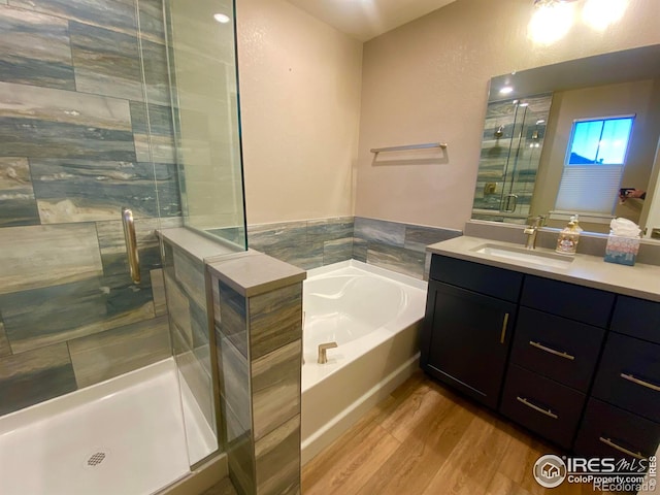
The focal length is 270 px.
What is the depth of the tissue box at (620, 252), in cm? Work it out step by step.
Edge pixels: (605, 246), (638, 252)
Actual size ≈ 16.1 cm
Apparent size = √((638 - 605)² + (252 - 246)²) = 34 px
Distance from the camera = focal length · actual size / apparent size = 270 · 16.1 / 34 = 127.9 cm
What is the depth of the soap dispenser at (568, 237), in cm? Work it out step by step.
Edge pixels: (575, 215), (564, 253)
Actual size ≈ 22.5 cm
Apparent size = √((575 - 564)² + (253 - 215)²) = 40 px
Distance from the camera = focal length · actual size / apparent size = 270 · 22.5 / 40 = 151.9 cm
